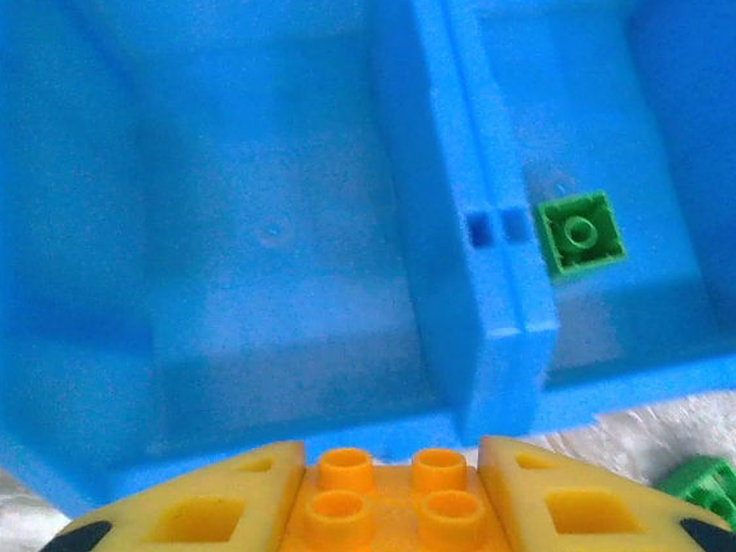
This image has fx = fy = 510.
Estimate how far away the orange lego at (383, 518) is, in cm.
7.4
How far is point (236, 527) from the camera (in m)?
0.063
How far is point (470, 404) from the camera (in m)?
0.168
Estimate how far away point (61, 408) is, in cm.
16.5
